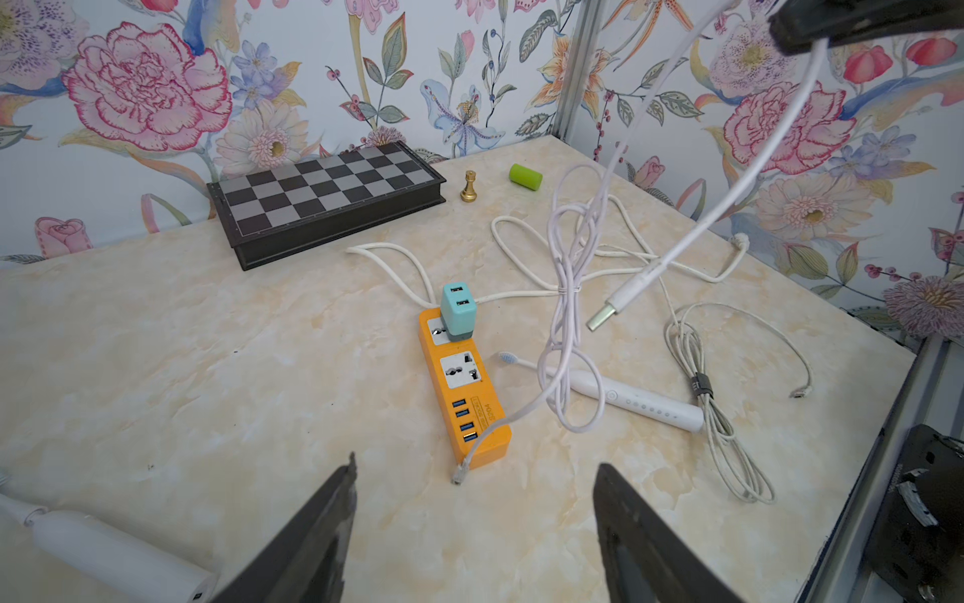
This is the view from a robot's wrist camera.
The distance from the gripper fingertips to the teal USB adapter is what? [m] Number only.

0.237

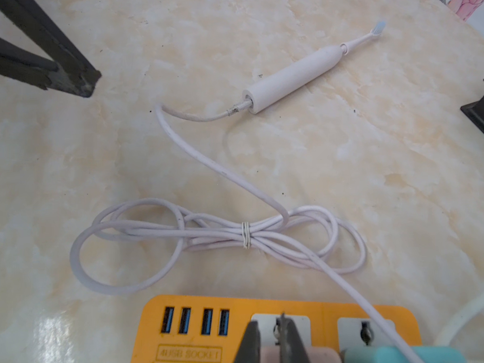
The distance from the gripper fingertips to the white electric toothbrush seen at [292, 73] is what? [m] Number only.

0.247

